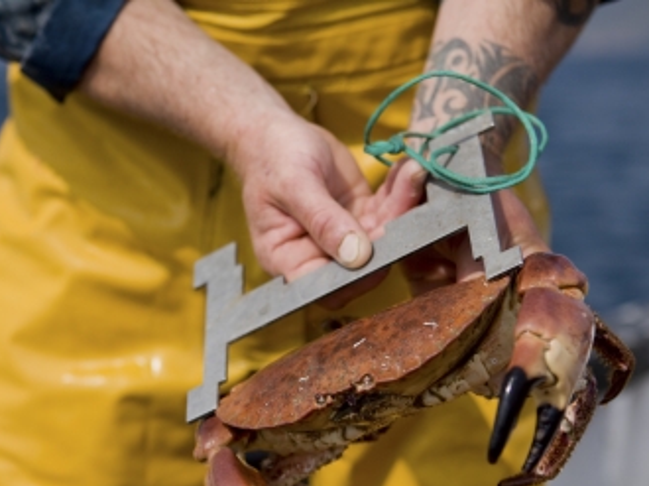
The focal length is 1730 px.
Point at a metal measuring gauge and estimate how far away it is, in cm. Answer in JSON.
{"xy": [333, 278], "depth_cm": 88.3}
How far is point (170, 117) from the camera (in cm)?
97.5
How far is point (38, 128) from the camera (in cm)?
104.2
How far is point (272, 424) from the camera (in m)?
0.854
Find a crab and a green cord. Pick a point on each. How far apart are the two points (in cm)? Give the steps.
Crab: pixel (400, 386), depth ≈ 85.0 cm
Green cord: pixel (429, 136), depth ≈ 91.1 cm
Difference across the image ≈ 13.1 cm
Depth difference = 91.1 − 85.0 = 6.1 cm
Total distance = √(difference across the image² + depth difference²) = √(13.1² + 6.1²) = 14.5 cm
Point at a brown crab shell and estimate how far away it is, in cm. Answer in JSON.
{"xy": [368, 359], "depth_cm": 84.5}
